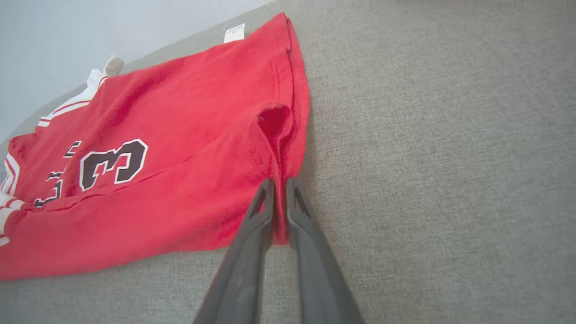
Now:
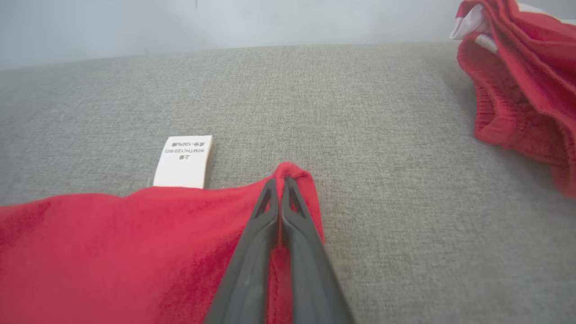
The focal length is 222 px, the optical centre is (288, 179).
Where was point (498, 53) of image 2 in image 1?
out of view
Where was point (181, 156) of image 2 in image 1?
[233, 32]
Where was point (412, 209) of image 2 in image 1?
[336, 17]
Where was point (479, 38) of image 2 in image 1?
out of view
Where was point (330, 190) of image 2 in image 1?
[298, 25]
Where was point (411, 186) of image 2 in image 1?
[337, 12]
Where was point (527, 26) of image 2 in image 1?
out of view
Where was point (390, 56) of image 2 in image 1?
out of view
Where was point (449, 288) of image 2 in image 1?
[349, 31]
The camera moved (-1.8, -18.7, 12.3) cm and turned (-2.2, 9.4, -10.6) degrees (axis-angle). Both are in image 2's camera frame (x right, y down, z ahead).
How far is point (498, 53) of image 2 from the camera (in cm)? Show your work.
Match in image 1: out of view, so can't triangulate
Depth ≈ 11.9 cm
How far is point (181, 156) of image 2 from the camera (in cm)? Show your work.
Match in image 1: (233, 32)
Lens distortion: small
With the camera's turn undone = (233, 32) rotated by (2.2, -9.4, 10.6) degrees = (222, 0)
Shift in y = 0 - 156 = -156 px
Pixels from centre = 0 - 179 = -179 px
Depth = (focal length * move down - pixels from centre * move ahead) / shift = (222 * (-18.7) - (-179) * 12.3) / (-156) = (-4151.4 - (-2201.7)) / (-156) = -1949.7 / (-156) = 12.5 cm
